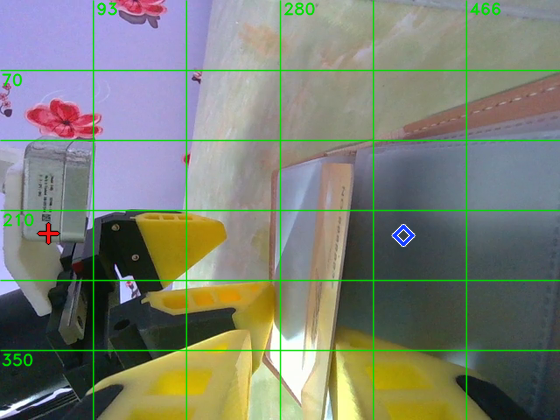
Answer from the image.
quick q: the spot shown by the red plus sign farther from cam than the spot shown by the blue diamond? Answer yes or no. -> yes
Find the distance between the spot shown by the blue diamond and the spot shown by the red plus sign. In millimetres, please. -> 140 mm
